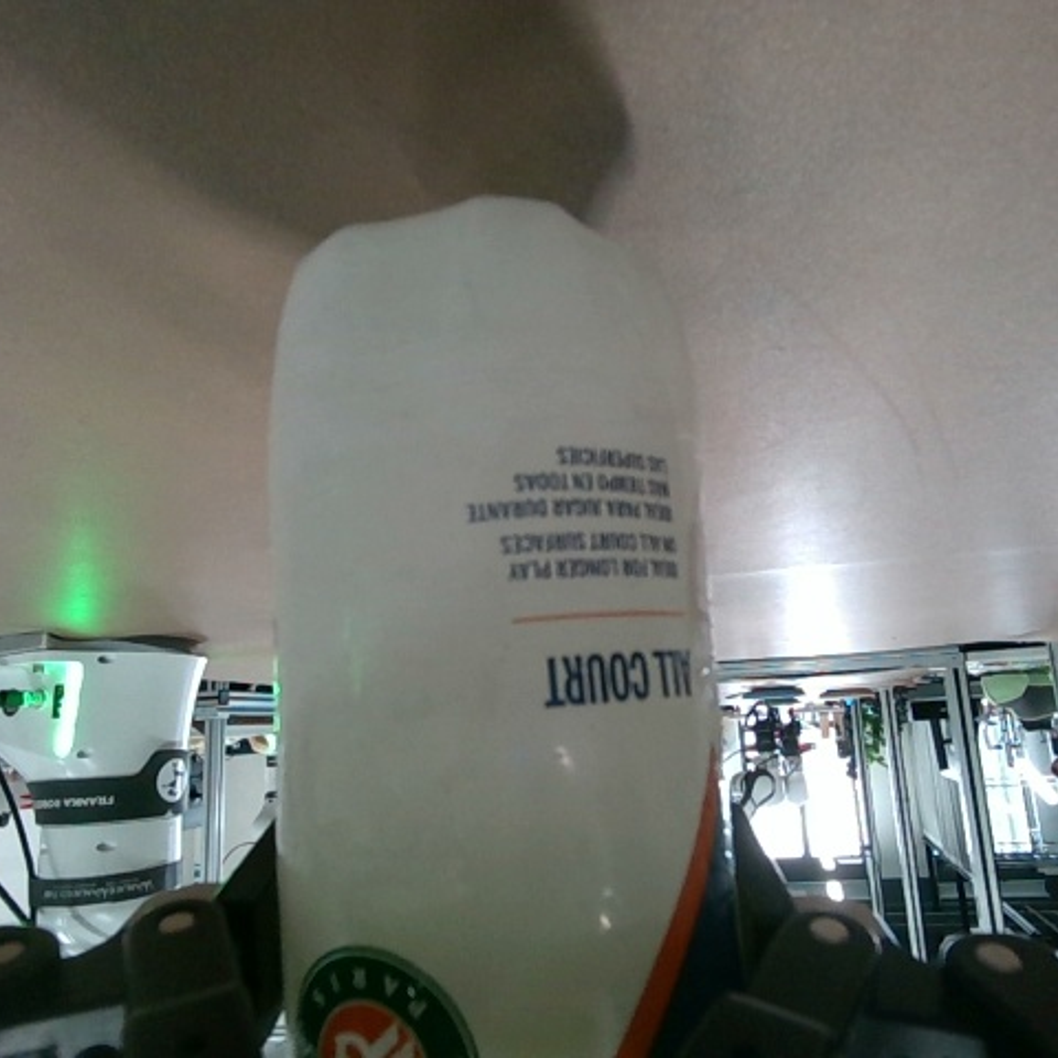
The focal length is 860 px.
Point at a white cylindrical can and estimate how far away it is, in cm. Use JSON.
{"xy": [503, 887], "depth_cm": 10.2}
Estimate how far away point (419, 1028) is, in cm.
10.2
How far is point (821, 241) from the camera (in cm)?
17.8
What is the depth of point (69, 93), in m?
0.13
